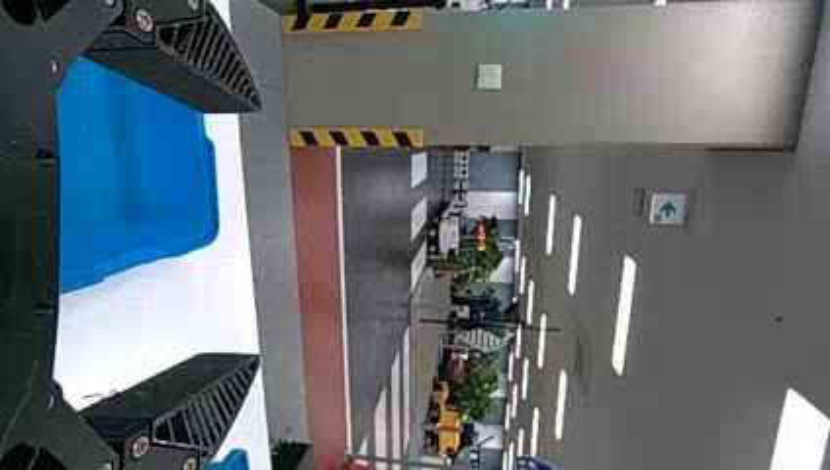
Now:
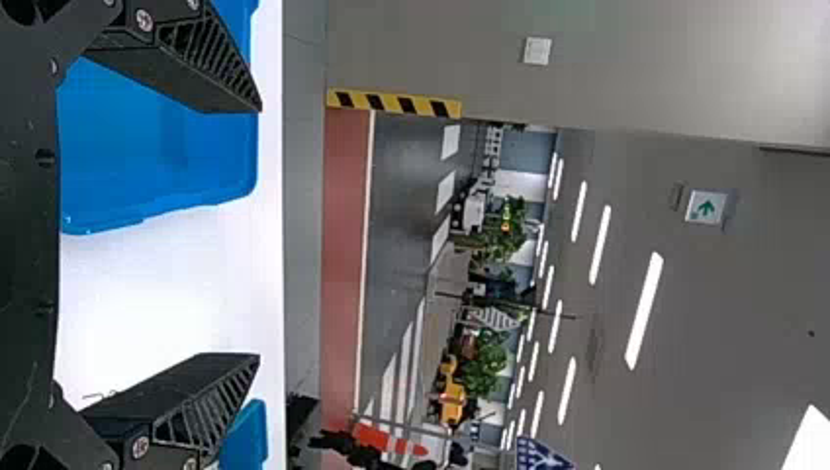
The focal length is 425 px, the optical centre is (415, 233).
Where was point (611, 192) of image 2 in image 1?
[579, 203]
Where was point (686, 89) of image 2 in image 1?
[631, 100]
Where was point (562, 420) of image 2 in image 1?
[560, 434]
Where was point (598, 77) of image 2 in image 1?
[549, 96]
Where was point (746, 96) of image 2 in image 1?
[687, 103]
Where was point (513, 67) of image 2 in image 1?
[469, 93]
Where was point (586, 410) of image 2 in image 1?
[581, 421]
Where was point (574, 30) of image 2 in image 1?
[522, 54]
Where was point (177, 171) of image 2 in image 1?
[138, 226]
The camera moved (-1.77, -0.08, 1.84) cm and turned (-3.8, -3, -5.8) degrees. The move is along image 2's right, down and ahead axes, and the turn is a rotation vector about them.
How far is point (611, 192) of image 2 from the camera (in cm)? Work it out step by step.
Match in image 1: (579, 203)
Lens distortion: small
Corrected for the turn = (579, 203) rotated by (3.8, 3, 5.8) degrees = (610, 192)
Parallax in x = 610 - 611 = -1 px, too small to triangulate
Estimated depth ≈ 649.6 cm
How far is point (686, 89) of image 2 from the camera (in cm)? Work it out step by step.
Match in image 1: (631, 100)
Lens distortion: small
Corrected for the turn = (631, 100) rotated by (3.8, 3, 5.8) degrees = (680, 89)
Parallax in x = 680 - 686 = -6 px, too small to triangulate
Estimated depth ≈ 205.4 cm
